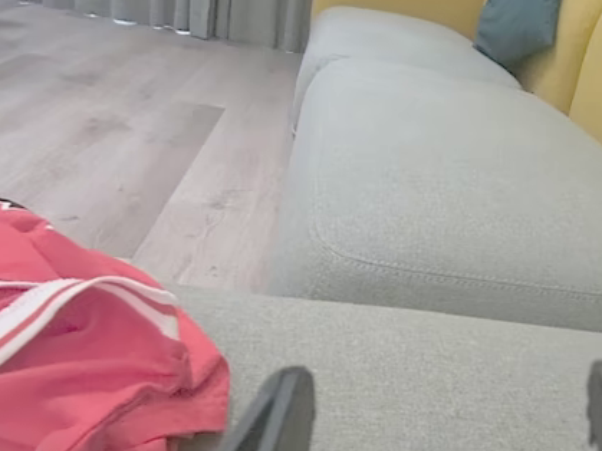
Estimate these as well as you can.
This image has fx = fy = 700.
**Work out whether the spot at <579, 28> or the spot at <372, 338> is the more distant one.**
spot at <579, 28>

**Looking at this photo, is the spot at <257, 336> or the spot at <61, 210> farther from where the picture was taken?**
spot at <61, 210>

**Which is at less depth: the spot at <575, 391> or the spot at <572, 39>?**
spot at <575, 391>

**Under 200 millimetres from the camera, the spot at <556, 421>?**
No.

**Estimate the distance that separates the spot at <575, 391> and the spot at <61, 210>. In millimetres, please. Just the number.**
1305

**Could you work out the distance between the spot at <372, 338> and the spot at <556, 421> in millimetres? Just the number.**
129

